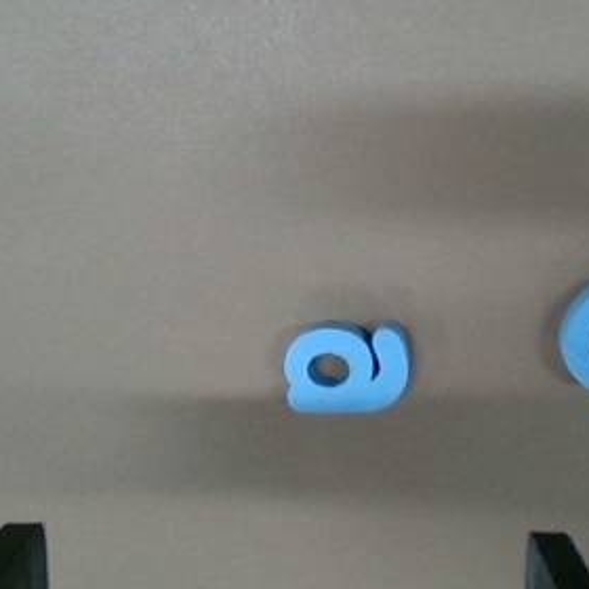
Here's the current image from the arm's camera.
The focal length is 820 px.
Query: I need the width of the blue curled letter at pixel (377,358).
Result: around 3.4 centimetres
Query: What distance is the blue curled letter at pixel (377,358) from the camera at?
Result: around 22.3 centimetres
